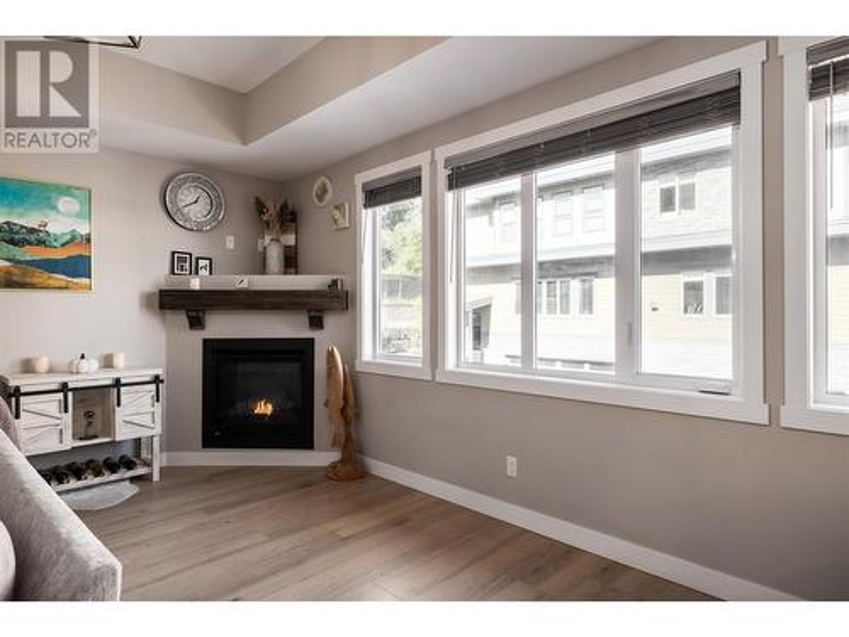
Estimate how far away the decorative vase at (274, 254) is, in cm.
402.7
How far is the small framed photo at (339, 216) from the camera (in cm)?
370.5
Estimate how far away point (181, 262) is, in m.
3.768
